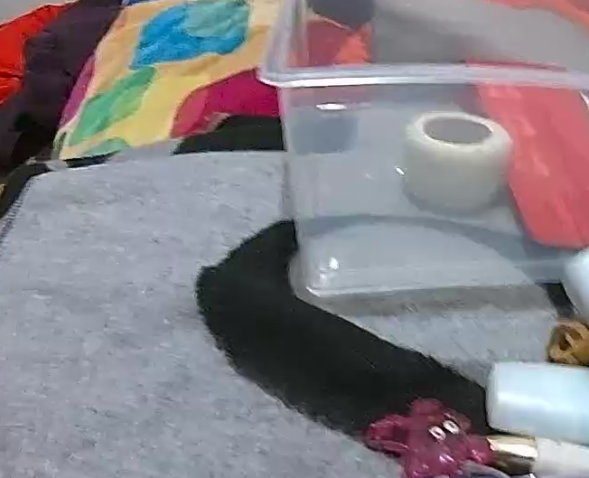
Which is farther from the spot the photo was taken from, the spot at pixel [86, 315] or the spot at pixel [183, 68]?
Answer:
The spot at pixel [183, 68].
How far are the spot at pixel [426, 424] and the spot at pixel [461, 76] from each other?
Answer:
8.4 cm.
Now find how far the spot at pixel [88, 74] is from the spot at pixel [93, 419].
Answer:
55.6 cm.
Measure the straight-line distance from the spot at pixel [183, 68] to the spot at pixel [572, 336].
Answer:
48.0 cm.
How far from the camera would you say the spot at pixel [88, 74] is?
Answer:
60.3 cm.
